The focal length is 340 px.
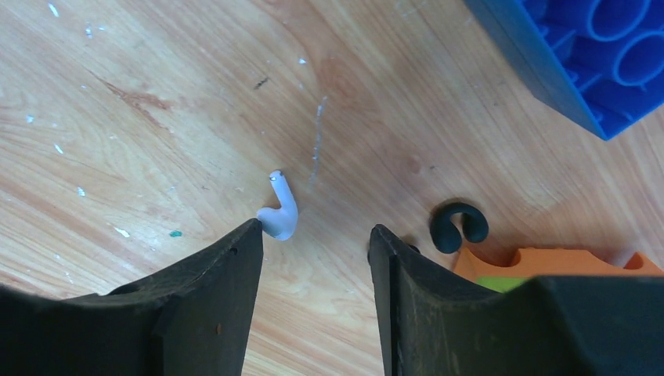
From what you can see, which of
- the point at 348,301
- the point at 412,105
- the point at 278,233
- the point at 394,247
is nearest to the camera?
the point at 394,247

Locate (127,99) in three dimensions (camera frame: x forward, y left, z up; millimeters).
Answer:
(126, 76, 33)

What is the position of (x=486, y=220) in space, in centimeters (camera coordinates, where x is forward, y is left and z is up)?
(16.4, -7.8, -1.7)

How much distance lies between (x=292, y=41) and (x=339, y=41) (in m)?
0.016

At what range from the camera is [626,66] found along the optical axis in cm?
8.7

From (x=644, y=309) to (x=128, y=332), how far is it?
6.5cm

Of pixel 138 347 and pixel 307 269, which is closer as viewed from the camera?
pixel 138 347

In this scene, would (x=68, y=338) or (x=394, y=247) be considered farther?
(x=394, y=247)

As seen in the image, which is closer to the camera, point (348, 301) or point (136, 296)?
point (136, 296)

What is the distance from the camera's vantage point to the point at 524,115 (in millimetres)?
135

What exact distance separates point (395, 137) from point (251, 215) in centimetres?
7.4

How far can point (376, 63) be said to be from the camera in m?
0.122

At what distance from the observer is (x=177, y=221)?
0.159 meters

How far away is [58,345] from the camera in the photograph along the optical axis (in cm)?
4.1

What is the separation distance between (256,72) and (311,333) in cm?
16.1

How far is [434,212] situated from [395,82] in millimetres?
67

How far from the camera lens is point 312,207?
157mm

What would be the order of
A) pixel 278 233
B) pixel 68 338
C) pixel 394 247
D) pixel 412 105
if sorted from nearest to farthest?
pixel 68 338 < pixel 394 247 < pixel 412 105 < pixel 278 233

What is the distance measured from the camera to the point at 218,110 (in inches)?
5.11

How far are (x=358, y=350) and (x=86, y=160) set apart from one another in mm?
190

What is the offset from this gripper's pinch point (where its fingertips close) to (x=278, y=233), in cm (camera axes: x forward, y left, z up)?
(1.2, 1.8, -0.5)

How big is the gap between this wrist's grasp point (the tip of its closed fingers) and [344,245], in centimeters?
2.8

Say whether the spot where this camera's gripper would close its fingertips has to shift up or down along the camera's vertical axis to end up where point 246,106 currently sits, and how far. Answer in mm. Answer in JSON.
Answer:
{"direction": "up", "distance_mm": 49}

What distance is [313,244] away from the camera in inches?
6.66

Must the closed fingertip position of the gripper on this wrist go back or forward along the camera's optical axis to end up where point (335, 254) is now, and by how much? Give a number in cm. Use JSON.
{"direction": "forward", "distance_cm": 2.5}

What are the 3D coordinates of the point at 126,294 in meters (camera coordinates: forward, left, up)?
(0.072, 0.044, -0.023)

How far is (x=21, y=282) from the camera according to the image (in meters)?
0.178
